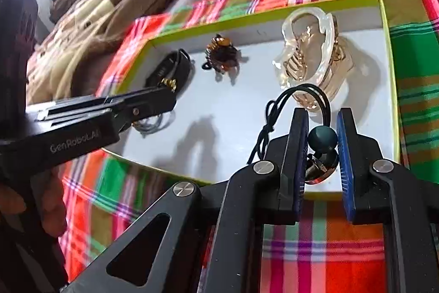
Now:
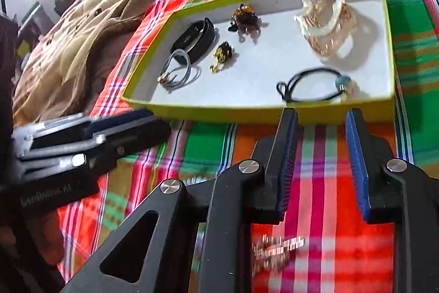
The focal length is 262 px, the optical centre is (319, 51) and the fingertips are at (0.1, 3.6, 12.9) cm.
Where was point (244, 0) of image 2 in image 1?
[221, 29]
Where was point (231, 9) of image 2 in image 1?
[206, 40]
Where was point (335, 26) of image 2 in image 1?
[325, 73]
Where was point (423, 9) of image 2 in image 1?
[435, 40]
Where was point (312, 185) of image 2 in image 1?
[298, 269]
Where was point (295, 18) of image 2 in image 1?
[274, 64]
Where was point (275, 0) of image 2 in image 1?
[256, 30]
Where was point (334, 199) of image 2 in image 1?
[323, 285]
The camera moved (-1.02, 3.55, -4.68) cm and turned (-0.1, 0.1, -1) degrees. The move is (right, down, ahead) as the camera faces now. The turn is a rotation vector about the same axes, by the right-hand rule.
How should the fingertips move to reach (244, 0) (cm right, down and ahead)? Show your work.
Same point in image 1: (221, 29)
Lens distortion: small
Without the rotation = (221, 29) rotated by (0.1, -0.1, 1) degrees = (221, 27)
Disparity in y = 27 - 0 = 27 px
Pixels from centre = 27 - 51 = -24 px
Depth = (focal length · move down - pixels from centre · move ahead) / disparity = (262 · 3.55 - (-24) · (-4.68)) / 27 = (930.1 - 112.32) / 27 = 817.78 / 27 = 30.3 cm
Right of the camera ≈ -9.1 cm
Down from the camera ≈ -6.2 cm
Offset = (right, down, depth) - fingertips = (-9.1, -6.2, 30.3) - (0.1, 3.6, 12.9) = (-9.2, -9.8, 17.4) cm
Between the fingers? no
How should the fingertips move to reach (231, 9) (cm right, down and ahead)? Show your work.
Same point in image 1: (206, 40)
Lens distortion: small
Without the rotation = (206, 40) rotated by (0.1, -0.1, 1) degrees = (206, 38)
Disparity in y = 38 - 9 = 29 px
Pixels from centre = 38 - 51 = -13 px
Depth = (focal length · move down - pixels from centre · move ahead) / disparity = (262 · 3.55 - (-13) · (-4.68)) / 29 = (930.1 - 60.84) / 29 = 869.26 / 29 = 30.0 cm
Right of the camera ≈ -10.7 cm
Down from the camera ≈ -5.0 cm
Offset = (right, down, depth) - fingertips = (-10.7, -5.0, 30.0) - (0.1, 3.6, 12.9) = (-10.8, -8.6, 17.1) cm
Between the fingers? no
